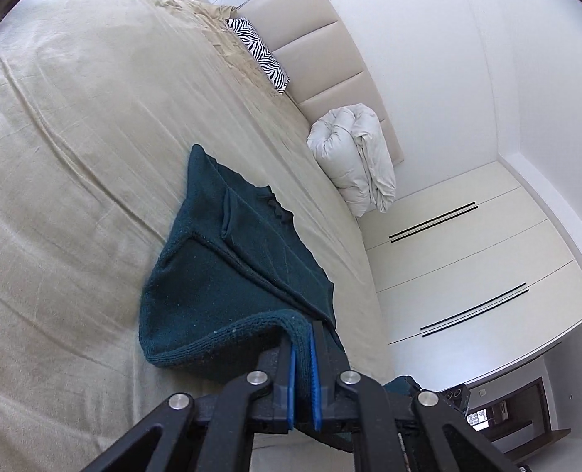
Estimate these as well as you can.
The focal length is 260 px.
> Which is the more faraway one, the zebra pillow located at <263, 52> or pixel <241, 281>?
I'd go with the zebra pillow located at <263, 52>.
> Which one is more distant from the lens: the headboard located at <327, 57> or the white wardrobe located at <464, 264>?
The white wardrobe, I'd say.
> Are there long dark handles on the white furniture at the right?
Yes, the white furniture has long dark handles.
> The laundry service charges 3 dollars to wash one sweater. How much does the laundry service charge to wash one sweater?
It charges 3 dollars to wash one sweater.
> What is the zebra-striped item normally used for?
It looks like a pillow, which is normally used for resting on or for decoration.
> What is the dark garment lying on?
It is lying on a bed with a pale, wrinkled cover.
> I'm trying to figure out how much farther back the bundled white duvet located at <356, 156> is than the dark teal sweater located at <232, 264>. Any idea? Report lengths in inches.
Around 41.3 inches, I think.
